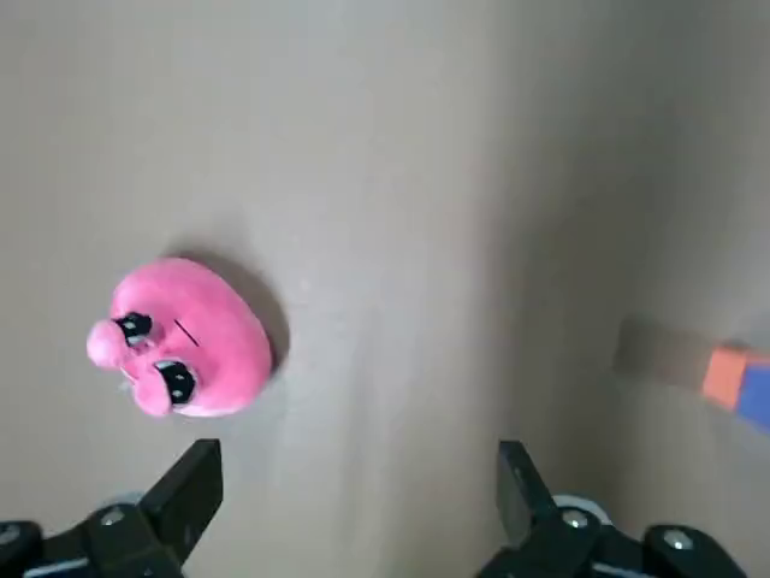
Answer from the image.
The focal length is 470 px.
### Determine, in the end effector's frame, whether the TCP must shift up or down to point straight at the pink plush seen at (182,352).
For pointing at the pink plush seen at (182,352), the required vertical shift in the end effector's frame is down.

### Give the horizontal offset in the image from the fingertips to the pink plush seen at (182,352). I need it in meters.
For the pink plush seen at (182,352): 0.200 m to the left.

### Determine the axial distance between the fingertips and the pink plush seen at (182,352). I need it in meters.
Approx. 0.299 m.

